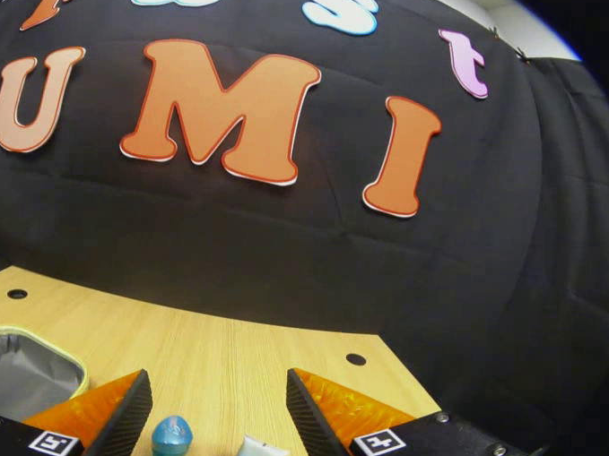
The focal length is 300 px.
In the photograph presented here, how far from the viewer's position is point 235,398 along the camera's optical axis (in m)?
0.381

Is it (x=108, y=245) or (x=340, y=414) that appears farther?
(x=108, y=245)

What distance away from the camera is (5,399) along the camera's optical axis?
0.483ft

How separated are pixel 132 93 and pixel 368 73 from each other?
1.567 ft

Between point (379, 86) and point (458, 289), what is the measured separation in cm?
62.9

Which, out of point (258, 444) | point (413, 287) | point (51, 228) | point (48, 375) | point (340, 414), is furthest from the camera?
point (413, 287)

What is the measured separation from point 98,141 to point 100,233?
22.4cm

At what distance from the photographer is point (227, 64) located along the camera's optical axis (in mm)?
455

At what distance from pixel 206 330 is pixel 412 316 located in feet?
1.789

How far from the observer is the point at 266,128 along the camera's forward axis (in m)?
0.503

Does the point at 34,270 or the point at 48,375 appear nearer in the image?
the point at 48,375

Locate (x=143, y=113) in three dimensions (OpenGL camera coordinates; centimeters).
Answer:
(-28.2, 25.5, -44.1)

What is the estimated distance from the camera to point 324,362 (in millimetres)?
565

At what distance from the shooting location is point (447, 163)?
2.025 feet

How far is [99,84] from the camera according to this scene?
0.399 m

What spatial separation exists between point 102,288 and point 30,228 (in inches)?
9.79

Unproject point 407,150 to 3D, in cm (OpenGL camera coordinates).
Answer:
(23.5, 18.9, -58.3)

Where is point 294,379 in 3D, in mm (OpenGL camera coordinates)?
(0, -87, -130)

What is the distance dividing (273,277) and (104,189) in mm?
413

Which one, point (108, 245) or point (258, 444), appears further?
point (108, 245)

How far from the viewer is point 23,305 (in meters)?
0.354

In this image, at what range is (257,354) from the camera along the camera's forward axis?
527 millimetres

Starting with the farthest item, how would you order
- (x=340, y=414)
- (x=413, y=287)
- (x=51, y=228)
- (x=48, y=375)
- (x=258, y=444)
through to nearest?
(x=413, y=287) > (x=51, y=228) > (x=48, y=375) > (x=258, y=444) > (x=340, y=414)
